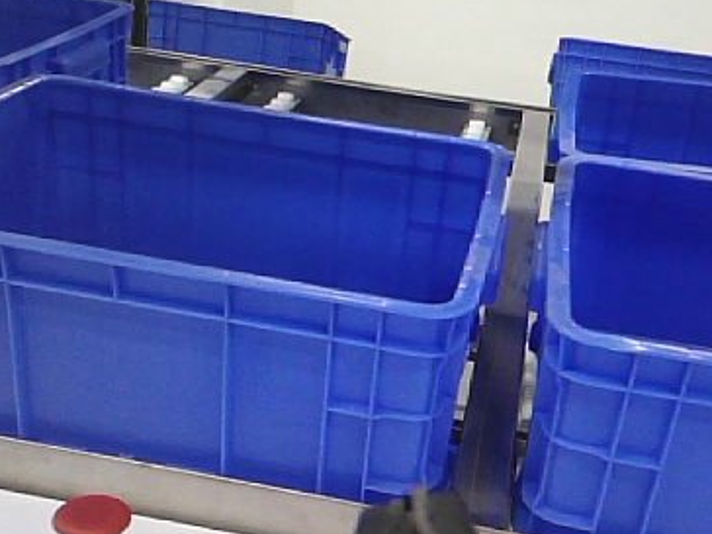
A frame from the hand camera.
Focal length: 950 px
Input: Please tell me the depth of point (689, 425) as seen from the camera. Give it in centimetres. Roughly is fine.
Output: 53
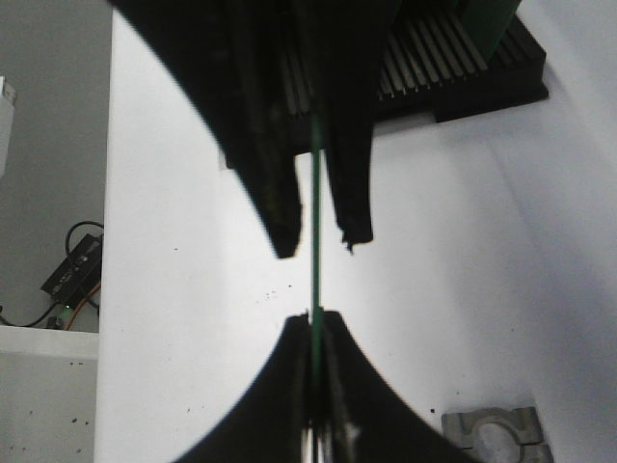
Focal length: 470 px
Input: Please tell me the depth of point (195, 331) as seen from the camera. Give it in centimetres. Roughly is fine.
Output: 33
